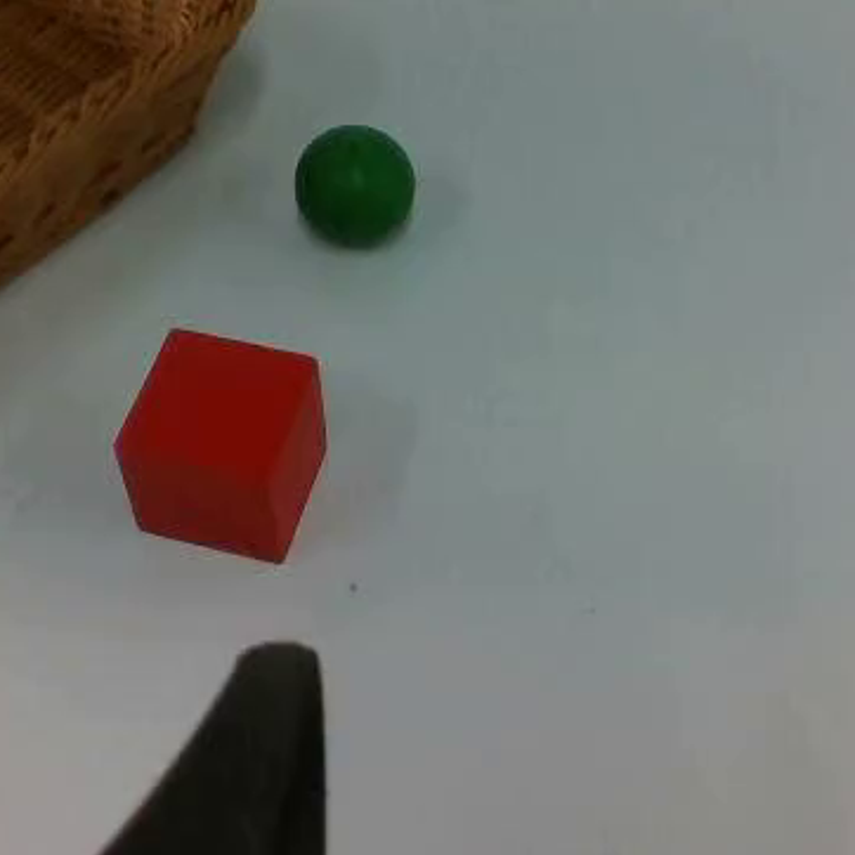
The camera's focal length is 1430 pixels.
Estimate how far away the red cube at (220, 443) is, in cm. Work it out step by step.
Physical size ~ 6.4 cm
Endpoints: (197, 541), (244, 344)
Apparent size = sqrt((244 - 197)**2 + (541 - 344)**2) = 203 px
Depth = focal length * physical size / apparent size = 1430 * 6.4 / 203 = 45.1 cm
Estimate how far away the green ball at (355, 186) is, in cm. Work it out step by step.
Physical size ~ 4.4 cm
Endpoints: (355, 126), (355, 246)
Apparent size = 246 - 126 = 120 px
Depth = focal length * physical size / apparent size = 1430 * 4.4 / 120 = 52.4 cm
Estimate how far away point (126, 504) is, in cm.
47.1
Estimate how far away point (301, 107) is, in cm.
59.5
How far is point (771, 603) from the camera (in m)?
0.443
